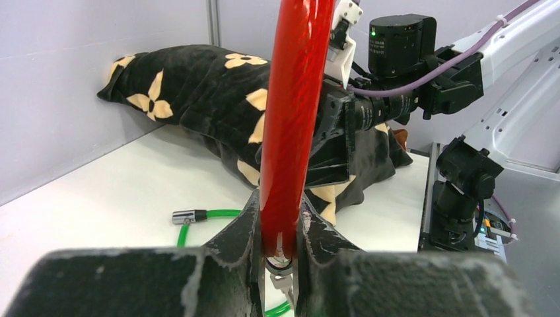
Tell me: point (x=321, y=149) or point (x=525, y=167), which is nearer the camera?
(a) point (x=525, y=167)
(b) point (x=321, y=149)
(b)
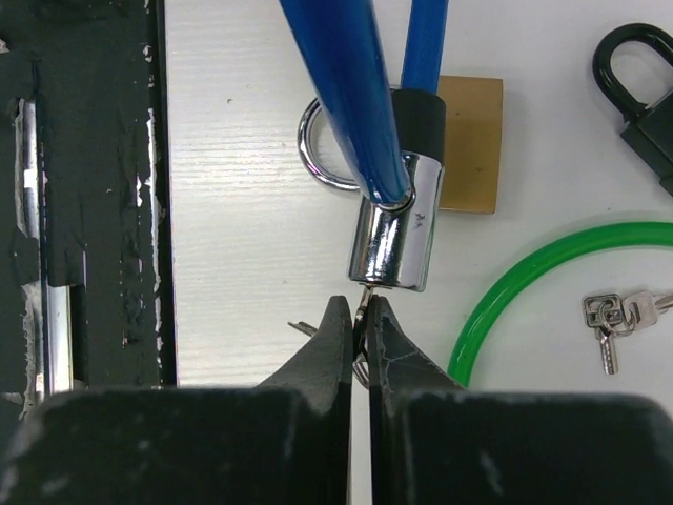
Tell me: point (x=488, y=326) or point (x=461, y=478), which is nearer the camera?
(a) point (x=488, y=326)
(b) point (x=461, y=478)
(b)
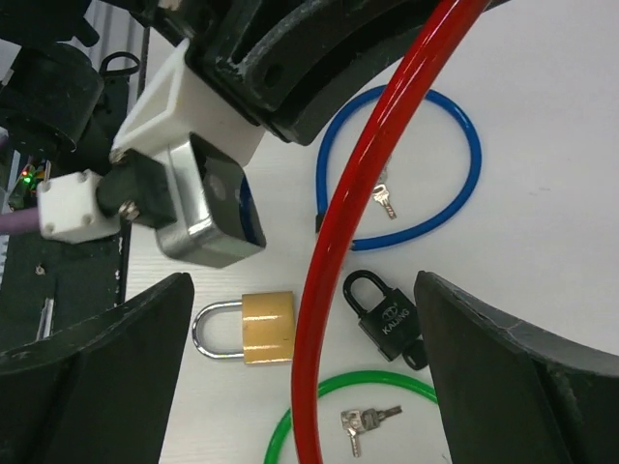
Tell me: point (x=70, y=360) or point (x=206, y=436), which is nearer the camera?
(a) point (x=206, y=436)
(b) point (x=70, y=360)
(b)
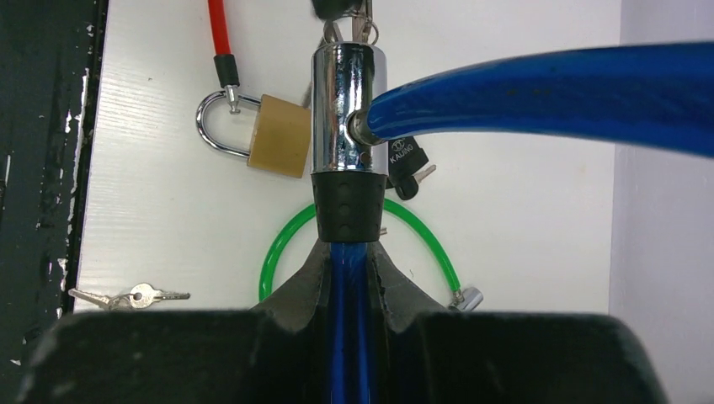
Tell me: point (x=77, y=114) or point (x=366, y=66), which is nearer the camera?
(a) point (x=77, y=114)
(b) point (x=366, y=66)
(b)
